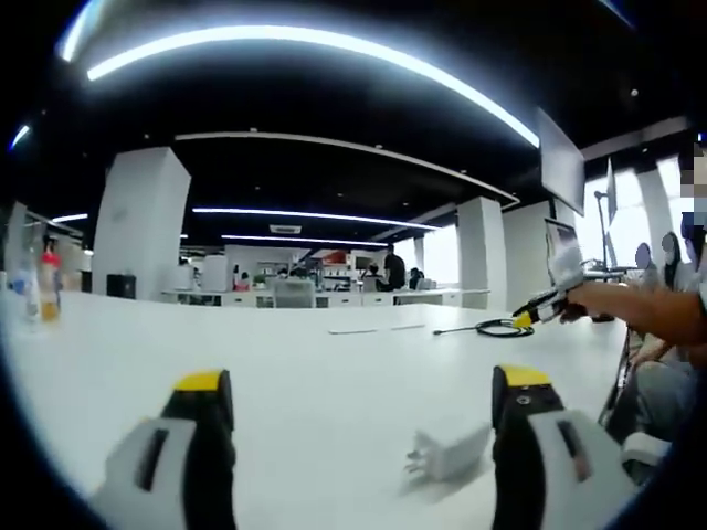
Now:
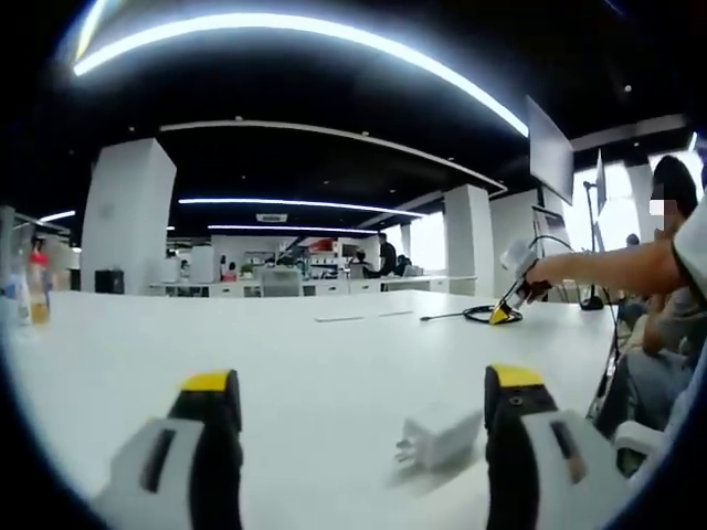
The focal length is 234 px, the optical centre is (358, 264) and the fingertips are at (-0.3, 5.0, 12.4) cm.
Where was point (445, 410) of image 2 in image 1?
[455, 422]
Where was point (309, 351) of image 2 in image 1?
[321, 363]
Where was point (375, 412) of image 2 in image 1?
[385, 424]
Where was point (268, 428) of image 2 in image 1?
[273, 436]
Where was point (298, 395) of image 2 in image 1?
[307, 405]
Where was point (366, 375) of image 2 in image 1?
[376, 388]
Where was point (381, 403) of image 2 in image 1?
[392, 415]
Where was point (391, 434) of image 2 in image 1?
[401, 445]
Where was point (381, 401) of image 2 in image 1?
[392, 413]
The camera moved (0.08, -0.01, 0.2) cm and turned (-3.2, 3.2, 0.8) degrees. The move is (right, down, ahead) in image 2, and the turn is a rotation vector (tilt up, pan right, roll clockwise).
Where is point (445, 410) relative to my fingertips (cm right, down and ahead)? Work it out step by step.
Same point in image 1: (455, 422)
Lens distortion: too large to triangulate
Depth by eye ≈ 12.4 cm
Right of the camera ≈ 5.7 cm
Down from the camera ≈ 9.6 cm
Offset = (right, down, depth) - fingertips = (5.7, 9.6, 12.4) - (-0.3, 5.0, 12.4) = (6.0, 4.6, 0.0) cm
Is that point where the fingertips would close? no
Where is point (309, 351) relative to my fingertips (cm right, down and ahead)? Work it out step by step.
Same point in image 1: (321, 363)
Lens distortion: small
With the camera's turn undone = (321, 363) rotated by (3.2, -3.2, -0.8) degrees = (310, 349)
Parallax in y = 349 - 351 = -2 px, too small to triangulate
Depth by eye ≈ 36.0 cm
Right of the camera ≈ -8.1 cm
Down from the camera ≈ 14.3 cm
Offset = (right, down, depth) - fingertips = (-8.1, 14.3, 36.0) - (-0.3, 5.0, 12.4) = (-7.8, 9.3, 23.6) cm
Is that point where the fingertips would close? no
